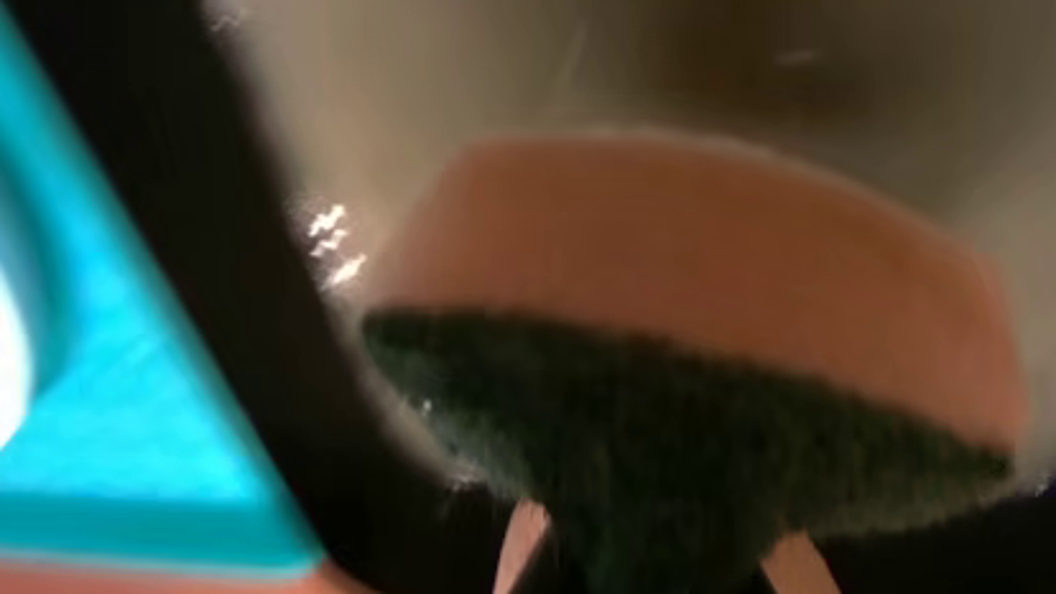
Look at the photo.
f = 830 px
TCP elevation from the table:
80 millimetres.
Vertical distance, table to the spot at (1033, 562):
20 millimetres.
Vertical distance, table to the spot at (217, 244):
22 millimetres.
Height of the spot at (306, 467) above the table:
30 millimetres.
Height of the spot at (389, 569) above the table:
30 millimetres.
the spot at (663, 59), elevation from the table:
0 millimetres.
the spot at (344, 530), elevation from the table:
30 millimetres.
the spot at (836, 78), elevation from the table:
0 millimetres.
